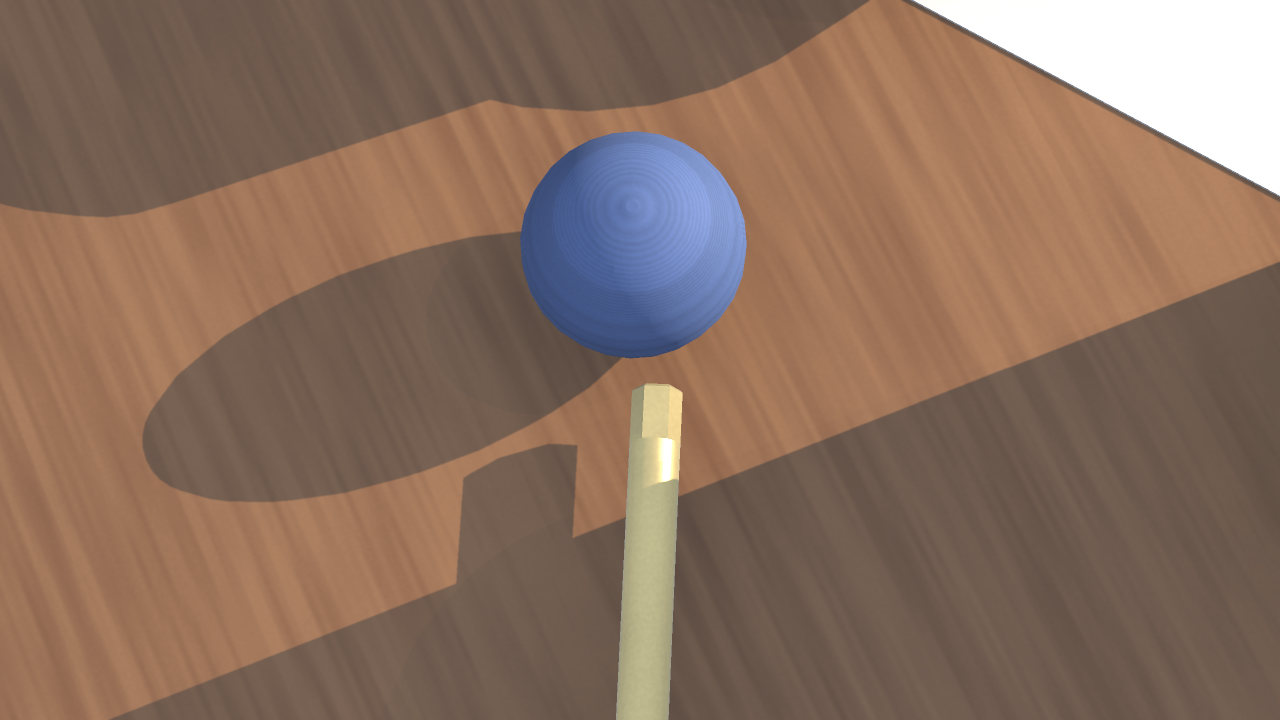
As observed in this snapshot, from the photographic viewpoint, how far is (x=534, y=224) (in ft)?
1.388

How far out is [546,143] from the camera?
46.0cm

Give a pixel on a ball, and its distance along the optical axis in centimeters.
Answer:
(633,244), 41.3 centimeters

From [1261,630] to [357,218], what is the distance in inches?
7.07

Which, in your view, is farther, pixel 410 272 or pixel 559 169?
pixel 410 272

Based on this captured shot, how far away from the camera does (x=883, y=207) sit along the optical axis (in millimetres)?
456

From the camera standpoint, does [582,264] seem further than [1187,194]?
No

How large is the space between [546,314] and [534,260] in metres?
0.011

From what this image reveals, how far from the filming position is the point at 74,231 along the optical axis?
456 millimetres

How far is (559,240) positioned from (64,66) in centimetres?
11.2

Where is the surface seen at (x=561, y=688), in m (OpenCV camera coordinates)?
(-0.014, 0.058, 0.431)

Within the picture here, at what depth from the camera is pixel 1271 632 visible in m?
0.432

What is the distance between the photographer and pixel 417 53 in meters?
0.465

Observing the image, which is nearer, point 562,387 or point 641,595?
point 641,595

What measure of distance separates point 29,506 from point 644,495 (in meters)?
0.112

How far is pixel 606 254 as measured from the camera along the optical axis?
414 mm

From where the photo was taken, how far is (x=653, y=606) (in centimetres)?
41.8

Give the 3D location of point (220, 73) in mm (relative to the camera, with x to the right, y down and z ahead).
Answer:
(-79, -54, 465)
